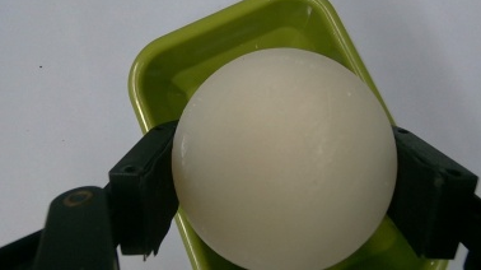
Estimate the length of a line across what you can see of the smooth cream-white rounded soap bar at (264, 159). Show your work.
Real size ≈ 6.2 cm
Edge pixels: (172, 159), (396, 159)
Size in pixels = 396 − 172 = 224 px
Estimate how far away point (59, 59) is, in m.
0.160
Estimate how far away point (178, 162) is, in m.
0.075
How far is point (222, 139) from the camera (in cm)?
7.1
